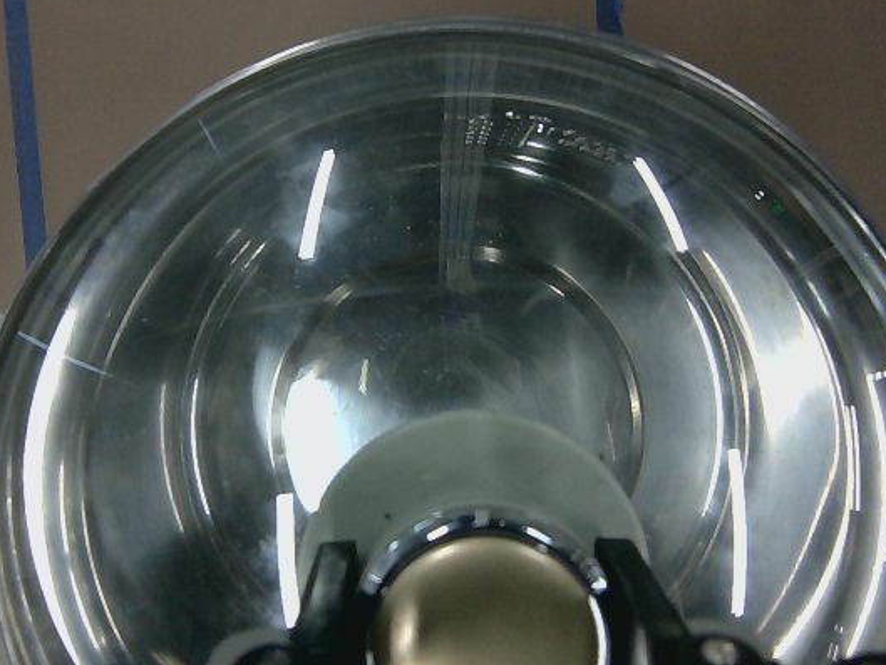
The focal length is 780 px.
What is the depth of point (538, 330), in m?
0.283
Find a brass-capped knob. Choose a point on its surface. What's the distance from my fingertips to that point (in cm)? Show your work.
Where the fingertips would meet: at (472, 583), depth ≈ 16.0 cm
Brass-capped knob: at (483, 622), depth ≈ 12.8 cm
Ahead = object depth - fingertip depth = 12.8 - 16.0 = -3.2 cm
Right of the fingertips ≈ -0.1 cm
Down from the fingertips ≈ -0.5 cm
Distance = √(ahead² + right² + down²) = √((-3.2)² + (-0.1)² + (-0.5)²) = 3.2 cm
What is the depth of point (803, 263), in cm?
19.2
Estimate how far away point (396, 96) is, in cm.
19.7
